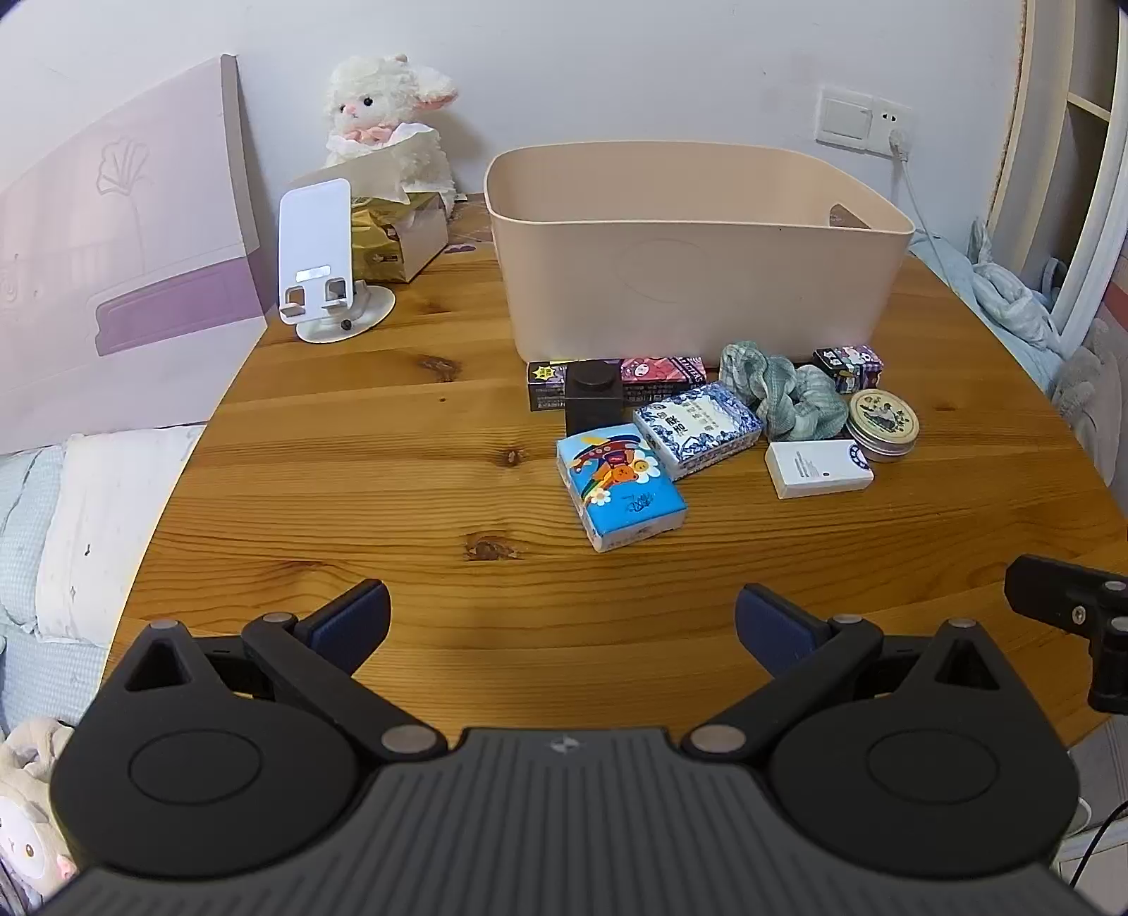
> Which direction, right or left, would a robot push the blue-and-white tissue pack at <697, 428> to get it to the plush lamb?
left
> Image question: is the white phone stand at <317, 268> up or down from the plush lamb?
down
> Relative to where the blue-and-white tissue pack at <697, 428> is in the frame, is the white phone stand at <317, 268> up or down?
up
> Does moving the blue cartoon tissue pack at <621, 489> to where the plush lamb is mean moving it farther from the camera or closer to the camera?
farther
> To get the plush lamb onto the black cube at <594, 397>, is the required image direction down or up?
down
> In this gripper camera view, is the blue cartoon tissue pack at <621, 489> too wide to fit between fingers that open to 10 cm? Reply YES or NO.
NO
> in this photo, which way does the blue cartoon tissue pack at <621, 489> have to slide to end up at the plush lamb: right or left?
left
